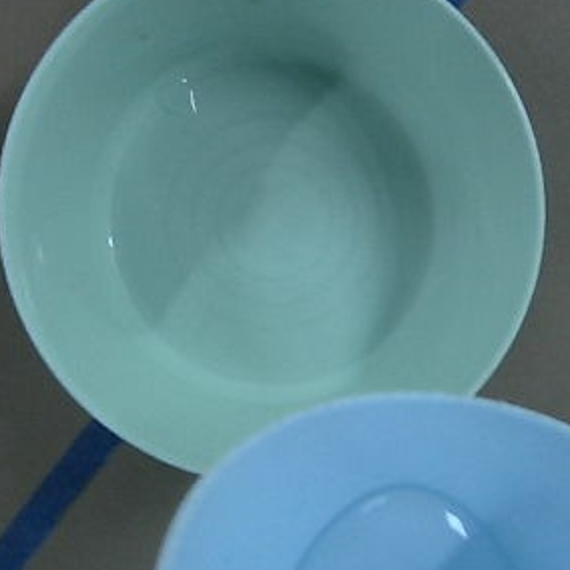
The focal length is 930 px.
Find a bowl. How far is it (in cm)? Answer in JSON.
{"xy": [271, 193], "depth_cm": 24.5}
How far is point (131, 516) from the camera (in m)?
0.245
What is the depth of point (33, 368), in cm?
24.3
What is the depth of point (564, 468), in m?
0.143
